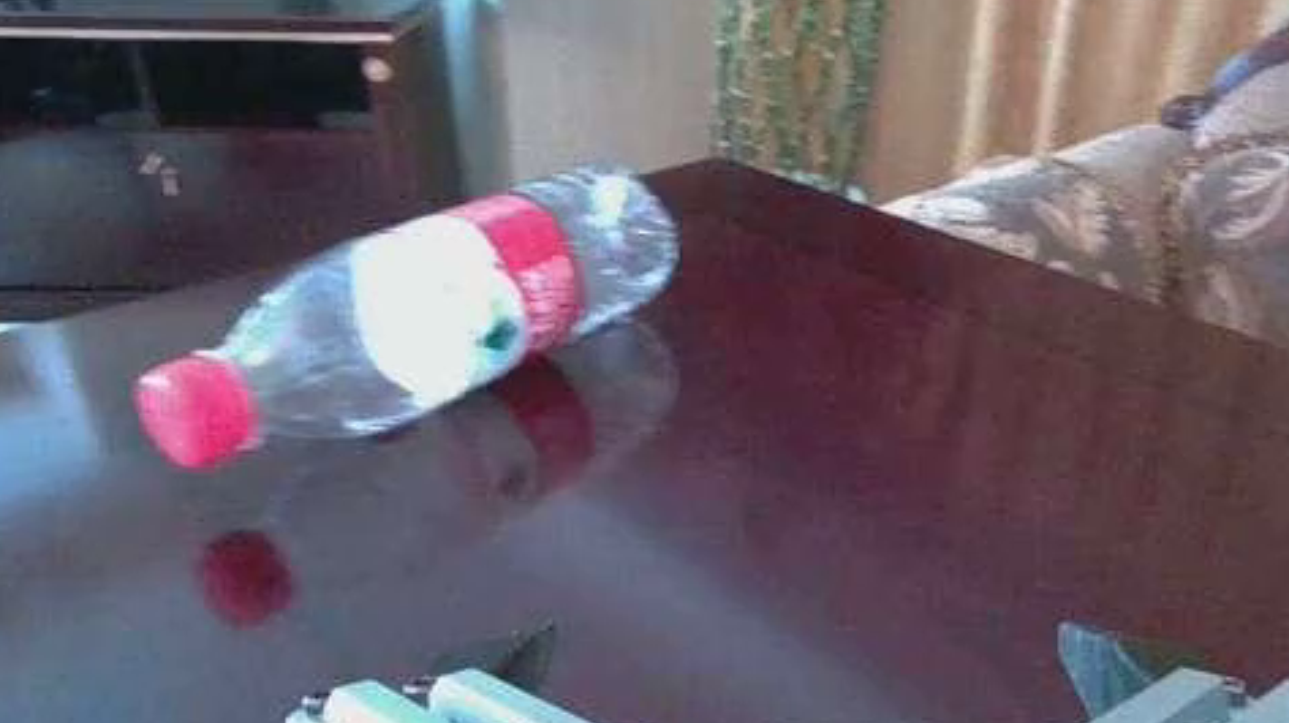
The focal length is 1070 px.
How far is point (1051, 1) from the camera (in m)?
2.217
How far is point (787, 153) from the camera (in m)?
2.091
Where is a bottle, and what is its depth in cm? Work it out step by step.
Pixel: (428, 308)
Endpoints: (155, 441), (652, 196)
Apparent span = sqrt((652 - 155)**2 + (441 - 196)**2) = 554 px
Actual span ~ 20.3 cm
Depth = focal length * actual span / apparent span = 1070 * 20.3 / 554 = 39.2 cm
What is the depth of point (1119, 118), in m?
2.247
